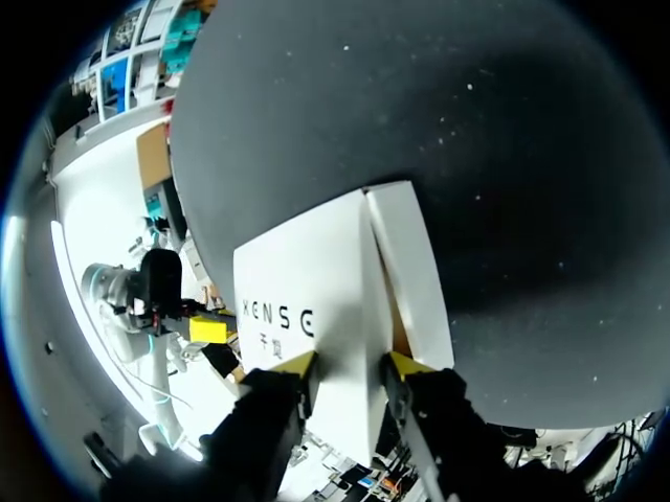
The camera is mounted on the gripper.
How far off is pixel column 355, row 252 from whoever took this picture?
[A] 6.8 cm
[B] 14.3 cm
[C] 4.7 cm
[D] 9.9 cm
[D]

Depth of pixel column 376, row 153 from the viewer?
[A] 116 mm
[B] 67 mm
[A]

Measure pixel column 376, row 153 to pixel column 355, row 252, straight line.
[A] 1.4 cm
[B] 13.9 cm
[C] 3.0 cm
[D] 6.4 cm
[D]

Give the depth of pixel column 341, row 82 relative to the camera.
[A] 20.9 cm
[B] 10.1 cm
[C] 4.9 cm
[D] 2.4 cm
[B]

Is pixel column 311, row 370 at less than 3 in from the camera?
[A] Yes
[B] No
[B]

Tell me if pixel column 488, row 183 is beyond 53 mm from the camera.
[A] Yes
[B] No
[A]

